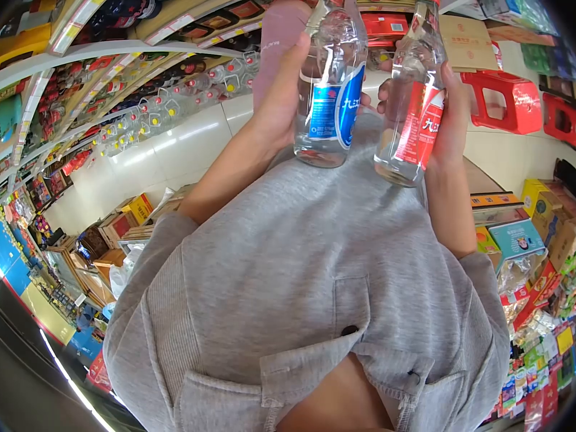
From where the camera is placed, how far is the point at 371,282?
0.170 meters

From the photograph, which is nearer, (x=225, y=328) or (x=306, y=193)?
(x=225, y=328)

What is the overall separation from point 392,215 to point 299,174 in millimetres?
116

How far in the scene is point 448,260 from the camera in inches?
8.24

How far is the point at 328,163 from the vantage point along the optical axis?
9.70 inches

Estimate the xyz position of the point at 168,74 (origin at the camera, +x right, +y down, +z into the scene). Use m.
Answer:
(-0.707, -0.867, 1.000)

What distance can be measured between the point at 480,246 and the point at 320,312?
0.705m

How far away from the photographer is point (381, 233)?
0.745 feet

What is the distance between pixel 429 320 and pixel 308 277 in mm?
113

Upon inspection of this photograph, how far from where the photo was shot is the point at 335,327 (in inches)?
5.75

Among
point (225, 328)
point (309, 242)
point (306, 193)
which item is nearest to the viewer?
point (225, 328)

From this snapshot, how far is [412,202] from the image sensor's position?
0.268 meters

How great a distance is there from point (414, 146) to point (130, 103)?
5.780 feet

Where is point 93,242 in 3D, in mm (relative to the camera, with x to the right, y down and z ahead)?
(-2043, 262, 1663)

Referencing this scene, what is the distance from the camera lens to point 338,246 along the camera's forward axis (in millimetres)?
201

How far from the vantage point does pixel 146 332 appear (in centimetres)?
12.7

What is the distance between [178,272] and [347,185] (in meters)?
0.210

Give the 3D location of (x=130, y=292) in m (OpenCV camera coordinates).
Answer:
(-0.152, 0.074, 0.166)

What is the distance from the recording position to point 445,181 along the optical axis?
23.7cm

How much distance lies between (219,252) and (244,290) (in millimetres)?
39

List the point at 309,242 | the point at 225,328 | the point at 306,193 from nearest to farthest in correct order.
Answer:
the point at 225,328
the point at 309,242
the point at 306,193

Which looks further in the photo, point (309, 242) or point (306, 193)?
point (306, 193)
